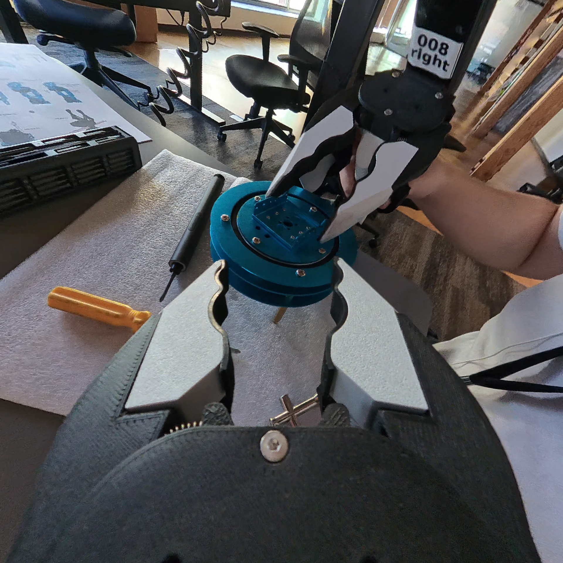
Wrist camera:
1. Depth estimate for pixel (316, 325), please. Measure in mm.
234 millimetres
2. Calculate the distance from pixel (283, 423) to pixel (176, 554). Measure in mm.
148 millimetres
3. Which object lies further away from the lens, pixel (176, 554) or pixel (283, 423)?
pixel (283, 423)
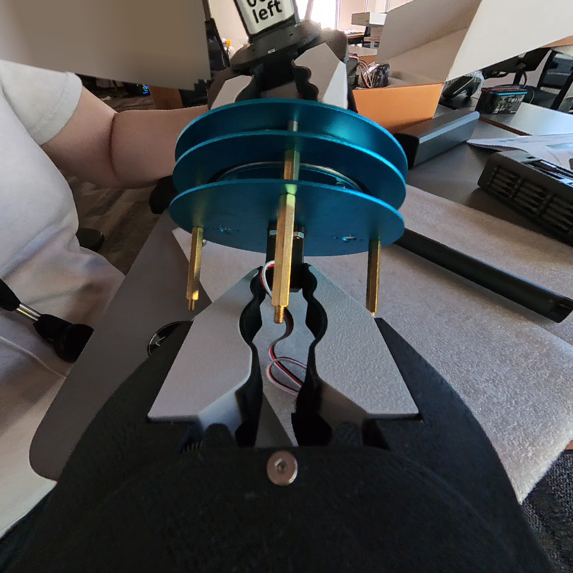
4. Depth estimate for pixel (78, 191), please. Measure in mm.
2238 millimetres
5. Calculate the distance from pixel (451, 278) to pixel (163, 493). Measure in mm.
223 millimetres
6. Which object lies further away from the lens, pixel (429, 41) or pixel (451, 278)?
pixel (429, 41)
